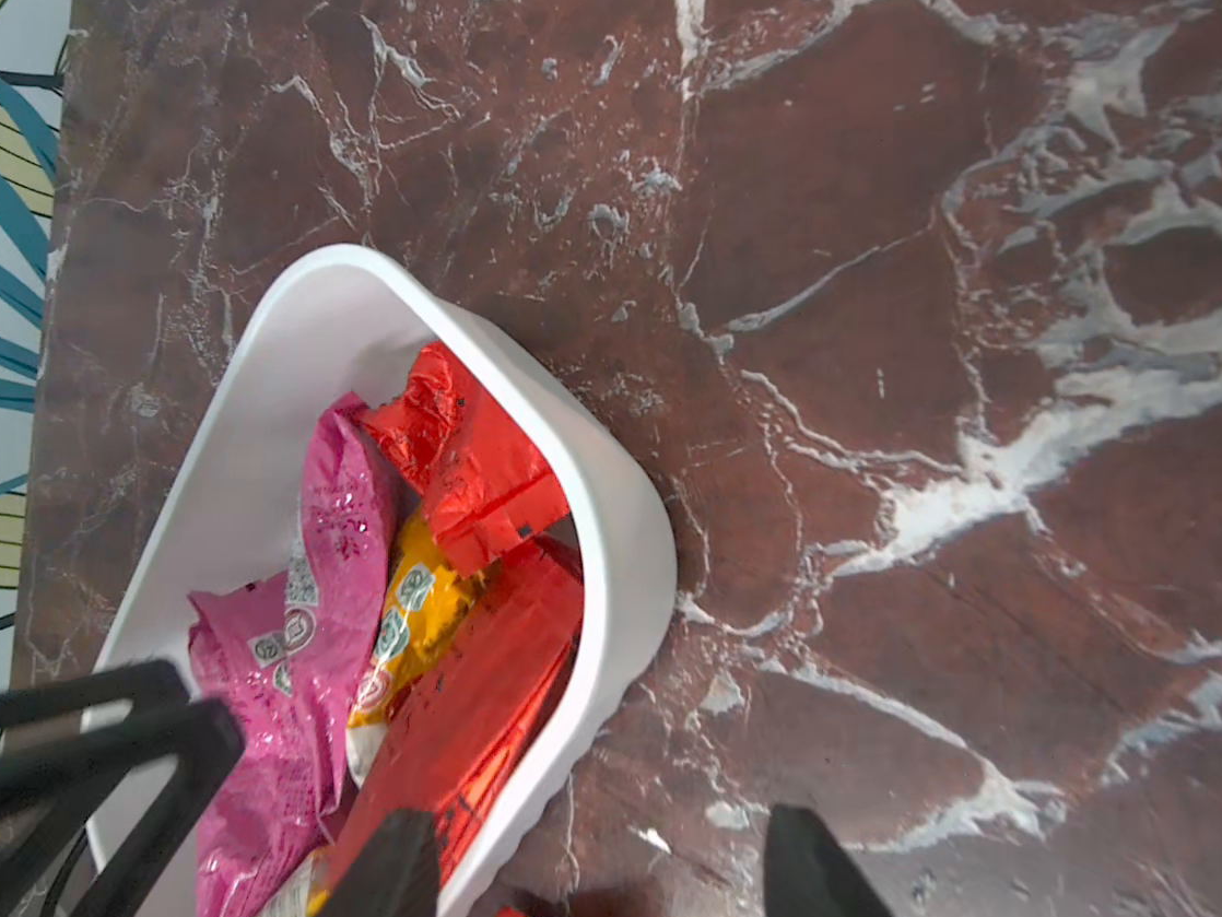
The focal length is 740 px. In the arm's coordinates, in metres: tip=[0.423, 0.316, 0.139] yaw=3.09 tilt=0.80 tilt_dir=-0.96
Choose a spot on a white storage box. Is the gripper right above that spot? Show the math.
White storage box: pixel (347, 318)
Where the gripper would land: (844, 688)
Error right in the image ≈ -0.150 m
Error up in the image ≈ 0.104 m
Image right, in the arm's axes = (cos(yaw), sin(yaw)) = (cos(3.09), sin(3.09)) = (-0.999, 0.052)
Image up, in the arm's axes = (-sin(yaw), cos(yaw)) = (-0.052, -0.999)
Move = error right * image right + error up * image up = -0.150 * (-0.999, 0.052) + 0.104 * (-0.052, -0.999) = (0.144, -0.112) m
Goal = tip + move = (0.423, 0.316) + (0.144, -0.112) = (0.567, 0.204) m
Length of the move = sqrt(0.144^2 + (-0.112)^2) = 0.182 m
Lined up (within 0.02 m)? 0.182 >= 0.02, so no
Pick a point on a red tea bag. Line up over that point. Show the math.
Red tea bag: pixel (478, 705)
Where the gripper would land: (844, 688)
Error right in the image ≈ -0.076 m
Error up in the image ≈ -0.003 m
Image right, in the arm's axes = (cos(yaw), sin(yaw)) = (cos(3.09), sin(3.09)) = (-0.999, 0.052)
Image up, in the arm's axes = (-sin(yaw), cos(yaw)) = (-0.052, -0.999)
Move = error right * image right + error up * image up = -0.076 * (-0.999, 0.052) + (-0.003) * (-0.052, -0.999) = (0.076, -0.001) m
Goal = tip + move = (0.423, 0.316) + (0.076, -0.001) = (0.499, 0.315) m
Length of the move = sqrt(0.076^2 + (-0.001)^2) = 0.076 m
Already lined up (within 0.02 m)? 0.076 >= 0.02, so no
